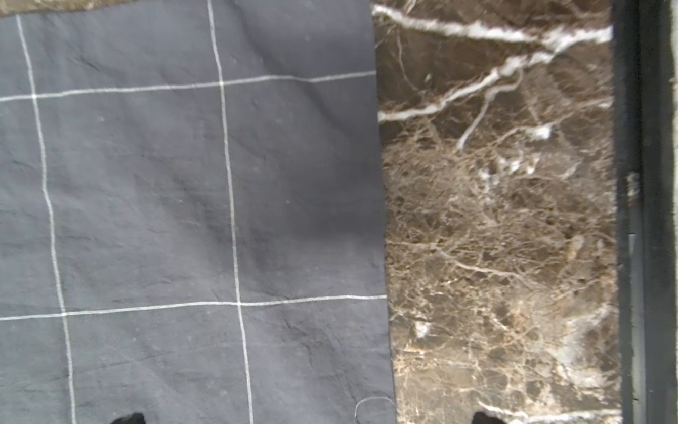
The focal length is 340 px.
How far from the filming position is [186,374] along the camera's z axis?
0.16m

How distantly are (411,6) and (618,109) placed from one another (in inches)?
4.41

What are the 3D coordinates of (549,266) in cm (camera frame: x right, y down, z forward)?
(10.4, 2.6, 18.2)

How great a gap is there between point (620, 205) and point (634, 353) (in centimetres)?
7.1

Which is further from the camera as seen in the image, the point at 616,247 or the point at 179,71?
the point at 616,247

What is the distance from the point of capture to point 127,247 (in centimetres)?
15.9

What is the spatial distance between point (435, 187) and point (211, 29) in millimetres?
132

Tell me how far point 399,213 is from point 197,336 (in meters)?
0.12

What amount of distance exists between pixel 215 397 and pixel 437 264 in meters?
0.13

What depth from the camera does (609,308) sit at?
0.18 meters

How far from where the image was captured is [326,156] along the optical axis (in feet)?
0.56

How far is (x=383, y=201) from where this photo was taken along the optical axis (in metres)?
0.17

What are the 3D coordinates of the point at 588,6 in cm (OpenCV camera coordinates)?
(11.8, -9.1, 18.4)

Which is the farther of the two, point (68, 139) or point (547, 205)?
point (547, 205)

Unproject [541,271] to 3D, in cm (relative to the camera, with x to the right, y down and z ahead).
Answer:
(10.0, 2.9, 18.2)

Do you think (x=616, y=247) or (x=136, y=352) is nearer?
(x=136, y=352)

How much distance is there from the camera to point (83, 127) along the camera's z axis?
0.16 metres

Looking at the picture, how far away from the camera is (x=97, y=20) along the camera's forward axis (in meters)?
0.16

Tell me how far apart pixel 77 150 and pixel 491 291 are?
0.710 ft

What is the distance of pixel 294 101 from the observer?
0.17m

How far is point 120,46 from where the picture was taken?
15.9cm
